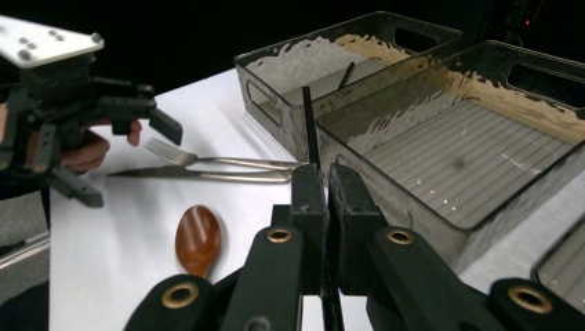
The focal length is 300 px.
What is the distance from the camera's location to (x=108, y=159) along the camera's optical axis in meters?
0.387

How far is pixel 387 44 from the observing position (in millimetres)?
488

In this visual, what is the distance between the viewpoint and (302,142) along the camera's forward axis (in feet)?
1.054

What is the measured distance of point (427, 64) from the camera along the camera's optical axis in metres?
0.360

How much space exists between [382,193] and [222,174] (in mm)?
186

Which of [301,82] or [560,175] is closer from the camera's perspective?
[560,175]

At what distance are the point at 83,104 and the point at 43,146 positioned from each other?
5.6cm

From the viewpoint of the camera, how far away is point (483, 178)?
11.52 inches

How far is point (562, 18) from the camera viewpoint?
4.110 ft

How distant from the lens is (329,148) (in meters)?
0.263

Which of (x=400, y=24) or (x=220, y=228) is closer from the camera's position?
(x=220, y=228)

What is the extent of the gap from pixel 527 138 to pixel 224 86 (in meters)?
0.423

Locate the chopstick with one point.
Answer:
(311, 138)

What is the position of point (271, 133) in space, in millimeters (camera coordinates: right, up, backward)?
(-27, 41, -380)

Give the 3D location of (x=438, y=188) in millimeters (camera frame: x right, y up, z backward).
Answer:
(142, -22, -291)

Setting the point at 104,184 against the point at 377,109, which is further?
the point at 104,184

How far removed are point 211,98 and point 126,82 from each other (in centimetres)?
17.6

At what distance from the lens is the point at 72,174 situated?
232 mm
